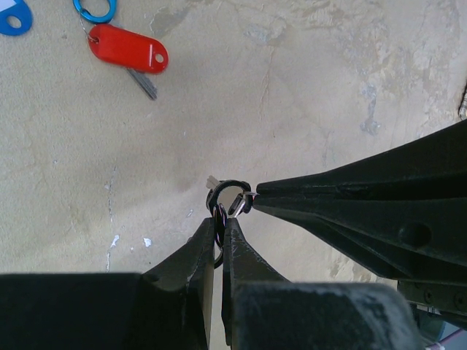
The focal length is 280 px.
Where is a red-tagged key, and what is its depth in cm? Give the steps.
Pixel: (119, 47)
Opposite edges: (123, 65), (133, 33)
Apparent size = sqrt((133 - 123)**2 + (65 - 33)**2) = 34 px
Physical size ~ 2.2 cm
Depth = focal length * physical size / apparent size = 280 * 2.2 / 34 = 18.1 cm
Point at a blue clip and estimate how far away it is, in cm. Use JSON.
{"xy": [91, 18], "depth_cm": 16.2}
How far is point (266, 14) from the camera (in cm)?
23.3
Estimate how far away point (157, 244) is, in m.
0.204
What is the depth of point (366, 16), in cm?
30.2
